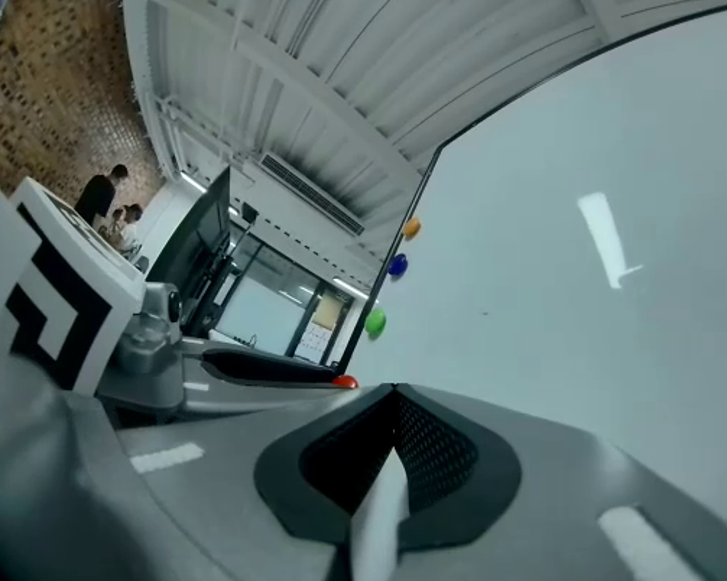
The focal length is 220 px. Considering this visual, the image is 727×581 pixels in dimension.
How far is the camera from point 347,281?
4487 mm

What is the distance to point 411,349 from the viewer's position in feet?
0.53

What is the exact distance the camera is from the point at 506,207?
0.14 meters

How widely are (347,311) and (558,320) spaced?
173.20 inches

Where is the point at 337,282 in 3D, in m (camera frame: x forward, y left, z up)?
(4.172, 0.496, 0.149)

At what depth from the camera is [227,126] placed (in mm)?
2021

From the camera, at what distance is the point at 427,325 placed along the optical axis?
6.27 inches

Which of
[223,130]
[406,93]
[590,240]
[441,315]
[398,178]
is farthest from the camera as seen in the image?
[223,130]

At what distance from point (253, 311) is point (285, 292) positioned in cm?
70.0

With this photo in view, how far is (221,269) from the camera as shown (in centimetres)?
114.2

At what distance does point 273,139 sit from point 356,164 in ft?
3.23

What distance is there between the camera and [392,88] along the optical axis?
1131 millimetres

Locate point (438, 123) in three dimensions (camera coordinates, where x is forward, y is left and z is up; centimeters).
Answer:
(121.8, -48.7, 115.9)

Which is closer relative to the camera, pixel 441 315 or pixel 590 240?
pixel 590 240

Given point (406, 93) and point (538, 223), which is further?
point (406, 93)

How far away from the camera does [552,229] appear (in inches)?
3.87

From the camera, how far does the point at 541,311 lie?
0.291ft

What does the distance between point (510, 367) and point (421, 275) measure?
0.402ft

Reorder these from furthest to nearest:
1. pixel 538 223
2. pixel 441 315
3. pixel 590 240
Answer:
pixel 441 315 → pixel 538 223 → pixel 590 240

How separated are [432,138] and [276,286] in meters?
3.78

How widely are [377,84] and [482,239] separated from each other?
167.7cm

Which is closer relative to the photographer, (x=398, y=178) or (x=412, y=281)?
(x=412, y=281)

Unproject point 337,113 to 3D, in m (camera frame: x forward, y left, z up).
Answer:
(1.324, 0.228, 1.270)
